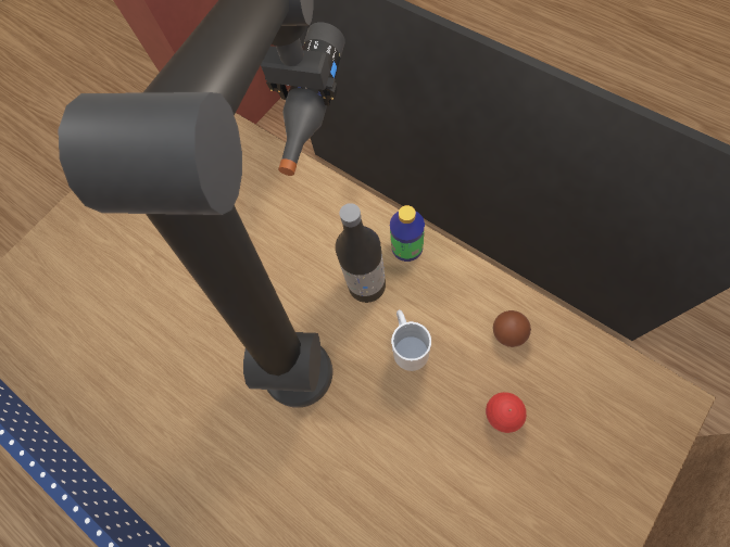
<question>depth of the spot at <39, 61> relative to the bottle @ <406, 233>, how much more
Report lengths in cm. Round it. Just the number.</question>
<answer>142</answer>
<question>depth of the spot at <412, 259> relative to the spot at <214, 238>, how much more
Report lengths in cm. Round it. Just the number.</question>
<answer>53</answer>
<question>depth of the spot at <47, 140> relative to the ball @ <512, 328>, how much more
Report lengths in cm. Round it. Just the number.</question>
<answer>127</answer>
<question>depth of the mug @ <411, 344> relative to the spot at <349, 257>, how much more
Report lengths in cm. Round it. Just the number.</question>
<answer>14</answer>
